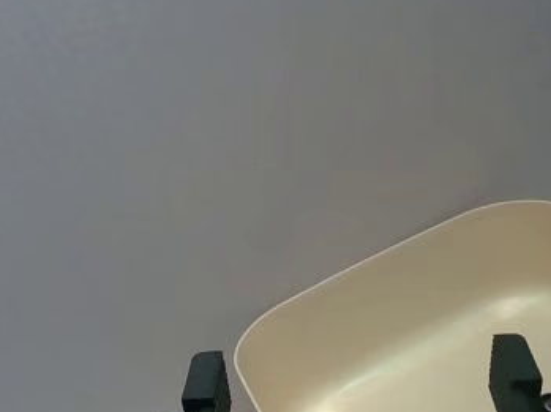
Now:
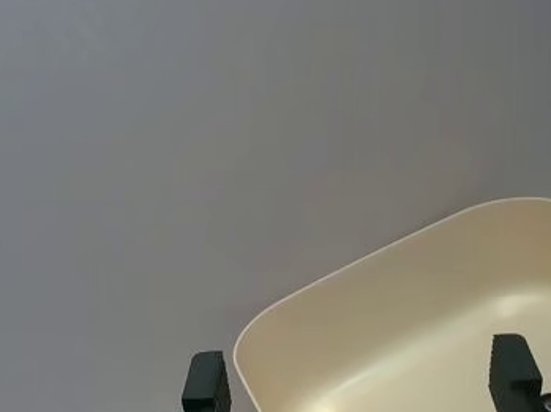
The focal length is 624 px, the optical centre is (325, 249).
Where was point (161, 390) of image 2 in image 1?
[162, 390]
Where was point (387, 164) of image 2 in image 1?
[389, 166]
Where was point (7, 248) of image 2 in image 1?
[11, 249]
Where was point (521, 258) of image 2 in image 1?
[523, 259]
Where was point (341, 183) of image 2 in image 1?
[343, 185]
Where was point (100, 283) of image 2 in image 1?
[103, 283]
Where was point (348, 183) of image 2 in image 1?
[350, 185]
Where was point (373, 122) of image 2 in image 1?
[375, 124]
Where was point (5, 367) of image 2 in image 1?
[9, 367]
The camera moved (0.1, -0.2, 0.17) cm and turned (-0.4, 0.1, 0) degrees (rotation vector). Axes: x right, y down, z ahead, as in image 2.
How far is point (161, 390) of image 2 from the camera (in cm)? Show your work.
Match in image 1: (162, 390)
Lens distortion: small
With the camera's turn undone = (162, 390) rotated by (0.4, -0.1, 0) degrees = (161, 385)
Shift in y = 385 - 390 = -5 px, too small to triangulate
Depth by eye: about 38.3 cm
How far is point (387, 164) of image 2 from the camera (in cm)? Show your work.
Match in image 1: (389, 166)
Lens distortion: small
With the camera's turn undone = (389, 166) rotated by (0.4, -0.1, 0) degrees = (388, 162)
Shift in y = 162 - 164 = -2 px, too small to triangulate
Depth by eye: about 41.3 cm
